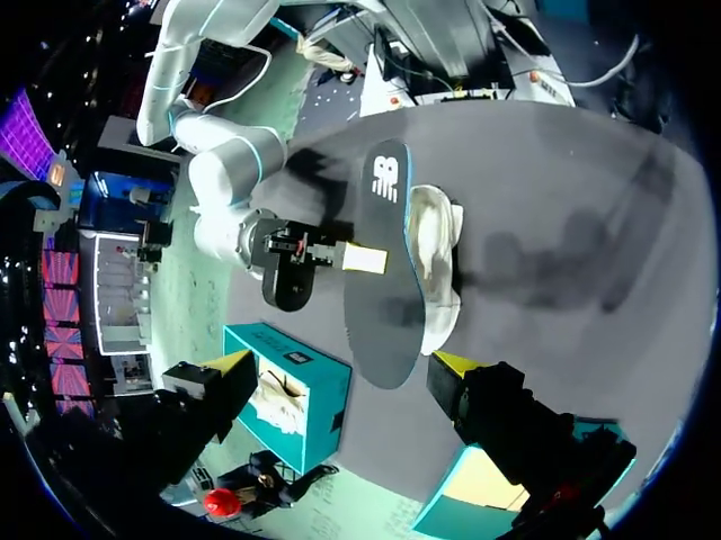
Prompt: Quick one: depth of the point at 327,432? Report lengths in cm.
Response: 47.9

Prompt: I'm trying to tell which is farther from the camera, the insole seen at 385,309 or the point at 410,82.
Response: point at 410,82

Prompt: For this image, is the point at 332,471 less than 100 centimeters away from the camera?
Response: No.

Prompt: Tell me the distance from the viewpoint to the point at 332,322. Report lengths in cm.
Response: 56.3

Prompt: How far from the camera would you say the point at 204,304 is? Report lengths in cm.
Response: 285.3

